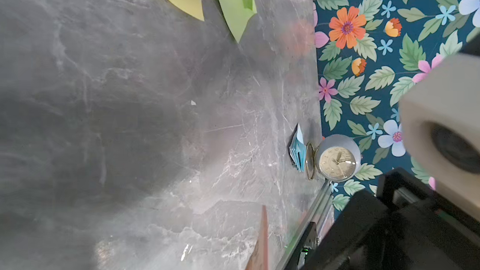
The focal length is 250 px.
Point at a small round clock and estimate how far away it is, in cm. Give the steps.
Pixel: (335, 158)
Endpoints: (326, 137), (344, 181)
Size in the image = √((344 − 326)² + (181 − 137)²) = 48 px
Real size ≈ 8.9 cm
Distance from the camera = focal length × real size / size in the image = 250 × 8.9 / 48 = 46.4 cm
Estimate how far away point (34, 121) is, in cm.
11.4
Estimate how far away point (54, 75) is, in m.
0.121
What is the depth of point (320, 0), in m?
0.622
